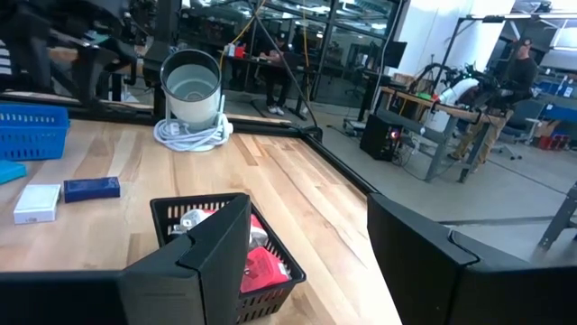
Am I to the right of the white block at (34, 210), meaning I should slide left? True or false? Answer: true
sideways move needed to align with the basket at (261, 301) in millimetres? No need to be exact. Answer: 33 left
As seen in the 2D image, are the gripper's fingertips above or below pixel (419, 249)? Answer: above
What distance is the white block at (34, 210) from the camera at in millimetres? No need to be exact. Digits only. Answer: 321
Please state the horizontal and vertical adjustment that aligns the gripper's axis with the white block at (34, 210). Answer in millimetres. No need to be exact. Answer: 291 left; 107 down
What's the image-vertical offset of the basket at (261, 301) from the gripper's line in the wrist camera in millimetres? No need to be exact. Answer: 146 down
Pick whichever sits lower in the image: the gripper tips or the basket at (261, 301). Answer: the basket at (261, 301)
